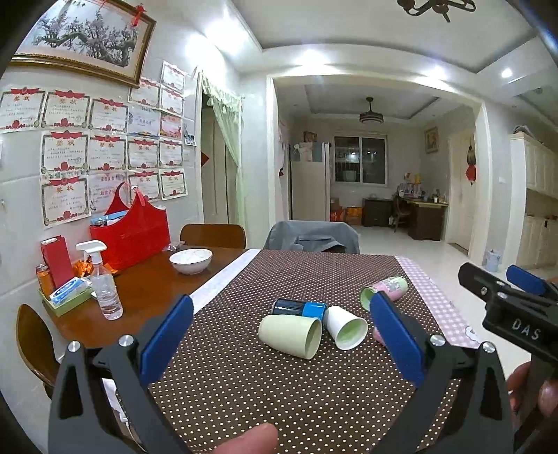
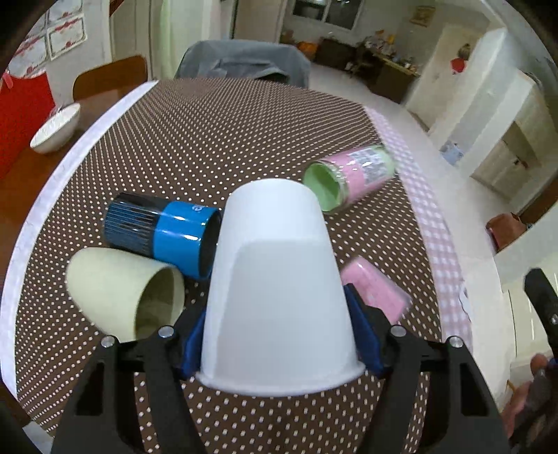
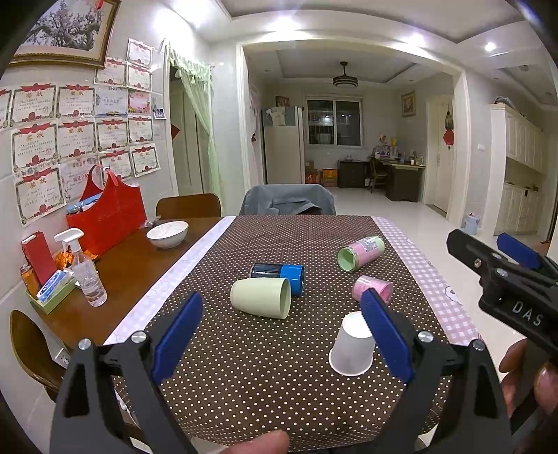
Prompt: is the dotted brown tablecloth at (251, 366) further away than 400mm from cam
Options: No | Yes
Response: No

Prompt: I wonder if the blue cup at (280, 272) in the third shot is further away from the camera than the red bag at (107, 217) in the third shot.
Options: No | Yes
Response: No

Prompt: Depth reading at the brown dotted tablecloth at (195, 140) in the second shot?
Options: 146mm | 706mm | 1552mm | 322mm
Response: 322mm

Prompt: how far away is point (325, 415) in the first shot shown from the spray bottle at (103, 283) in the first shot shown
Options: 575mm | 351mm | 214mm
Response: 575mm

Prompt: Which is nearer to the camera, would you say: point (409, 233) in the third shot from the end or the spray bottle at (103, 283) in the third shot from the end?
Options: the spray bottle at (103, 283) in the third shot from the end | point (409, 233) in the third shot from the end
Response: the spray bottle at (103, 283) in the third shot from the end

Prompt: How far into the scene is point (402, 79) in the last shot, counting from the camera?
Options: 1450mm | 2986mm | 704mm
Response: 2986mm

